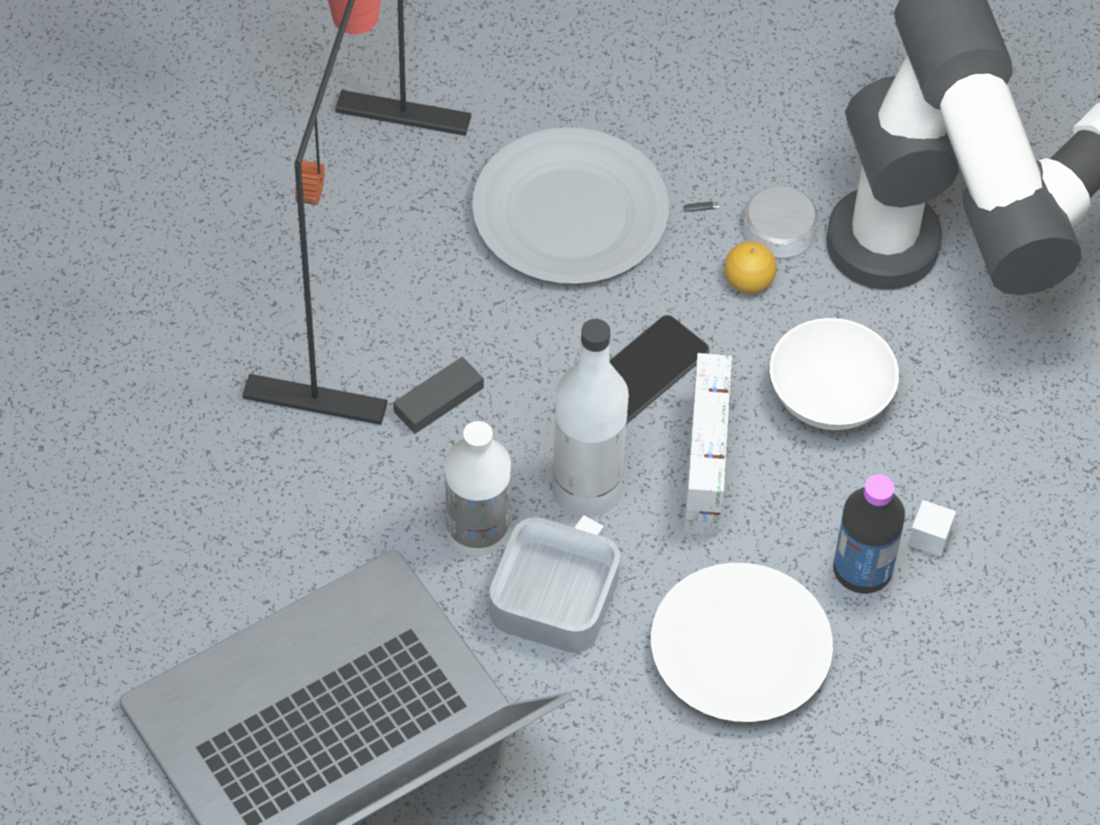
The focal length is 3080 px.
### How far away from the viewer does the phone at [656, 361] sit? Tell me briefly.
Measured from the camera, the phone at [656, 361] is 348 cm away.

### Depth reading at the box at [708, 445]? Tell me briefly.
The distance between the lens and the box at [708, 445] is 332 cm.

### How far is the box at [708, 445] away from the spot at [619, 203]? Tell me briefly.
The box at [708, 445] and the spot at [619, 203] are 41 cm apart.

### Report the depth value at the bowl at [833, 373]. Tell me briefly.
Looking through the camera, the bowl at [833, 373] is about 348 cm away.

